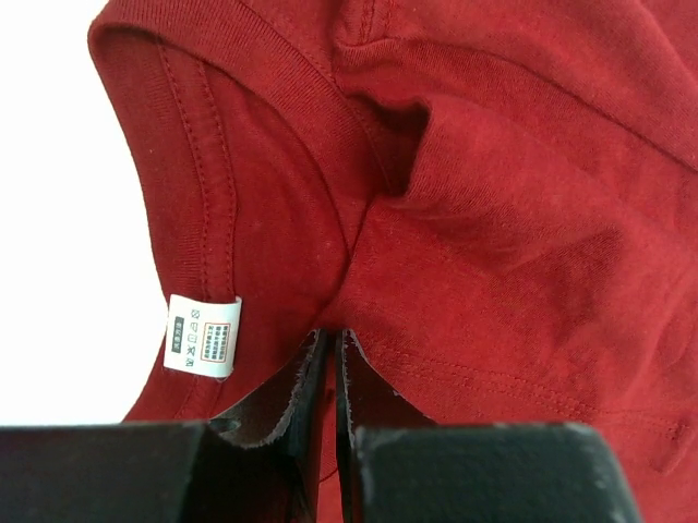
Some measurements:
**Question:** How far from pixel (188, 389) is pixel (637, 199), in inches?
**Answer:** 6.9in

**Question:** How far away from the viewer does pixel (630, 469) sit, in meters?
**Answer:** 0.194m

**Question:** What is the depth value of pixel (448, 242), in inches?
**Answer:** 5.6in

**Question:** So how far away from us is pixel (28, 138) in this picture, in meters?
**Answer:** 0.119m

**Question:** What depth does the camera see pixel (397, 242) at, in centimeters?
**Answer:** 14.1cm

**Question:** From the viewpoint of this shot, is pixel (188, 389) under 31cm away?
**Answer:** yes

